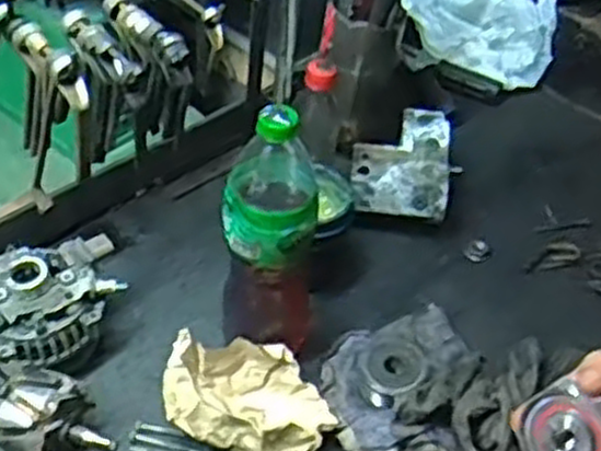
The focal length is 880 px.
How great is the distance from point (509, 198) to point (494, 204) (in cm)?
2.2

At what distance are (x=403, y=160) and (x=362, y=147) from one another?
5.6 cm

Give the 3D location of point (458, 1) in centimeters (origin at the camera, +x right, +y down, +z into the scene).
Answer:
(20.7, -29.5, 116.4)

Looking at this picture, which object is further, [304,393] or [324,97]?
[324,97]

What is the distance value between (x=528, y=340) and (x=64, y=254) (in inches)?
17.71

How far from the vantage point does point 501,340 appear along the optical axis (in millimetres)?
883

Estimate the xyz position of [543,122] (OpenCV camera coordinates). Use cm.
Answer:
(32.4, -13.8, 118.4)

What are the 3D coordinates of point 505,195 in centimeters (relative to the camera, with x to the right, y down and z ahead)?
(23.2, -3.4, 100.4)

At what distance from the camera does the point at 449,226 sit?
98.1 cm

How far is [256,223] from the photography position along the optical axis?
0.704 m

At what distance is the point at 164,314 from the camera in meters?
0.877

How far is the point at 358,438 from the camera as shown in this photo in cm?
76.5

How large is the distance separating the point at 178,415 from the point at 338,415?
0.485ft

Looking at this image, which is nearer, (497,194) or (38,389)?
(38,389)

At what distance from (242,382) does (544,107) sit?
61.4 cm

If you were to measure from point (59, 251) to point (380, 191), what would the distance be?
1.134 feet

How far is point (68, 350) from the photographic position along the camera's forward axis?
2.523 ft

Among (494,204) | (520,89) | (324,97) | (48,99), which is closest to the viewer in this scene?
(48,99)

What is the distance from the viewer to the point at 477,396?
0.775m

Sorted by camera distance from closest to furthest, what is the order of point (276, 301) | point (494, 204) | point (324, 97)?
1. point (276, 301)
2. point (324, 97)
3. point (494, 204)

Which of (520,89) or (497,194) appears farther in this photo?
(520,89)

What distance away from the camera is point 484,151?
1.020 m

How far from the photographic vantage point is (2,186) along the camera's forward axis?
1.040 meters
